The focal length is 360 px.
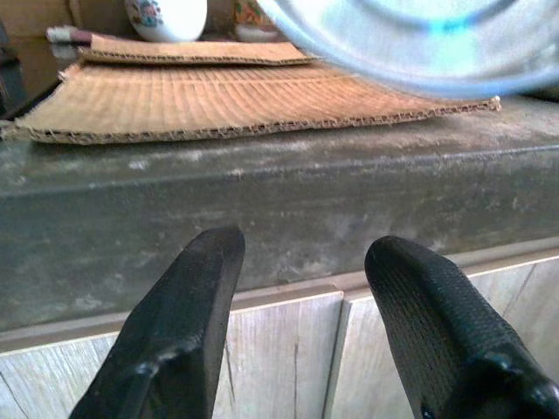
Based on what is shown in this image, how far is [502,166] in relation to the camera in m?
0.21

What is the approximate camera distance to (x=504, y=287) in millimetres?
273

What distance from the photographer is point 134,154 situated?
0.539 feet

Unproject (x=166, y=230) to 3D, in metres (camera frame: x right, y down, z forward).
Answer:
(-0.053, 0.010, 0.165)

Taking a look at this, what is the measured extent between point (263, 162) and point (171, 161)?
0.138 ft

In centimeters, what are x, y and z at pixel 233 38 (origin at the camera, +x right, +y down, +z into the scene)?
(-7.4, -26.6, 55.0)

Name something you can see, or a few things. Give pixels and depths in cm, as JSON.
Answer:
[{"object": "cabinet doors", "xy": [288, 349], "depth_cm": 24.1}]

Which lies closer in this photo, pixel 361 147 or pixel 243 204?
pixel 243 204

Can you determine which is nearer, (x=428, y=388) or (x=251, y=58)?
(x=428, y=388)

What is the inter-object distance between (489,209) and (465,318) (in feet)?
0.62

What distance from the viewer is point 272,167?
166mm

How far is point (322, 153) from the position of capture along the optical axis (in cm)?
18.1

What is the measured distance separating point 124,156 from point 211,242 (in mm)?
98

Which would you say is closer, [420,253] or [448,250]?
[420,253]

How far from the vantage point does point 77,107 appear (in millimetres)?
202

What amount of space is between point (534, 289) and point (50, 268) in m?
0.34

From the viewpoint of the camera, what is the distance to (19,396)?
197mm

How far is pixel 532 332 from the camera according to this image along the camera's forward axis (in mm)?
331
